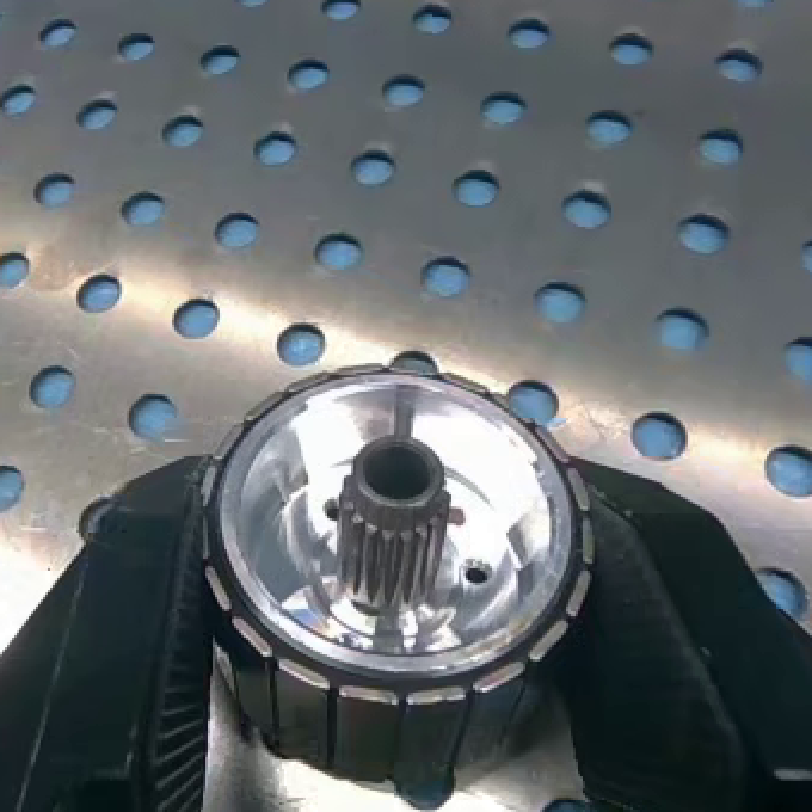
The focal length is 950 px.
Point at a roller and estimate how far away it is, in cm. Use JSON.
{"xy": [392, 567], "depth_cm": 8.1}
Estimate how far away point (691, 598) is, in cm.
7.0
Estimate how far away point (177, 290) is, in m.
0.137
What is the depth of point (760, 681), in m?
0.062
